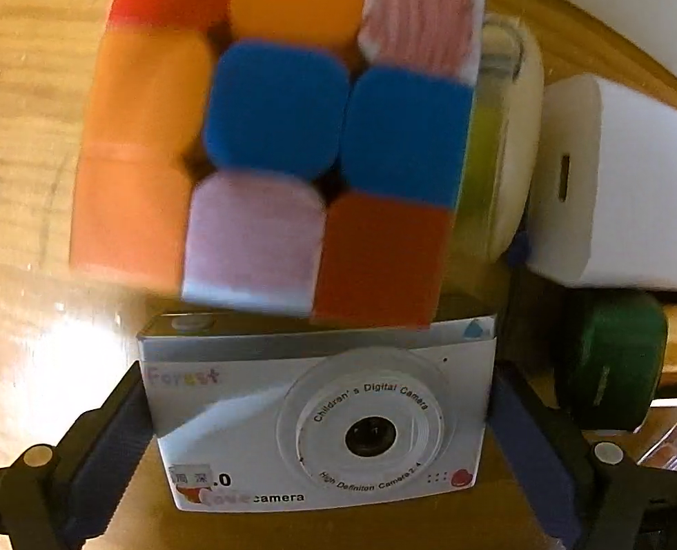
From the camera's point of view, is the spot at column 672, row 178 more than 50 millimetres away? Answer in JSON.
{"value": true}

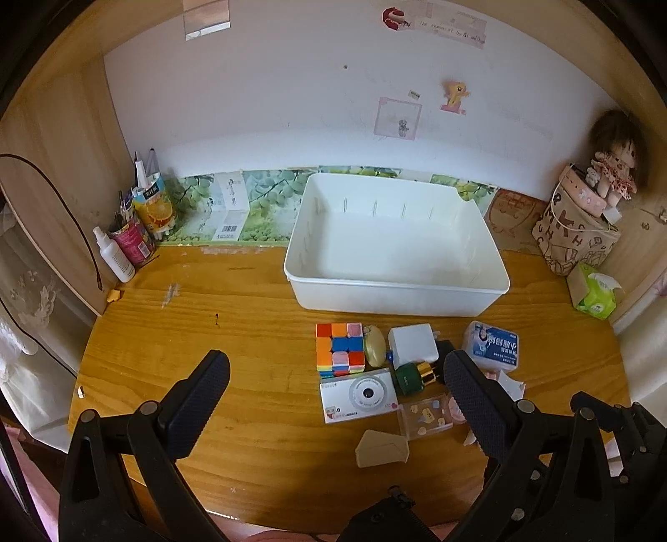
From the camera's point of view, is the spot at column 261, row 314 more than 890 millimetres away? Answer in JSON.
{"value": false}

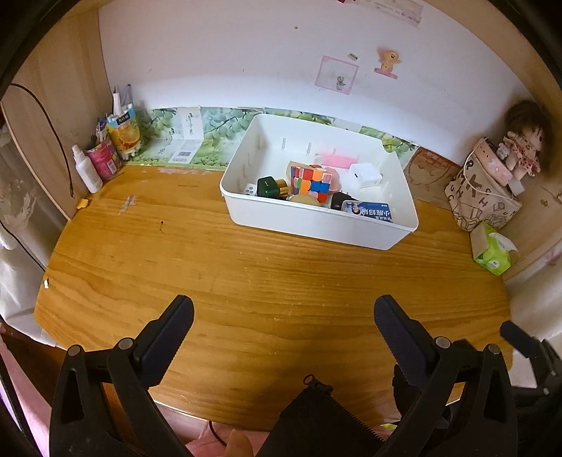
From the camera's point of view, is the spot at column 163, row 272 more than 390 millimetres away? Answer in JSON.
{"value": false}

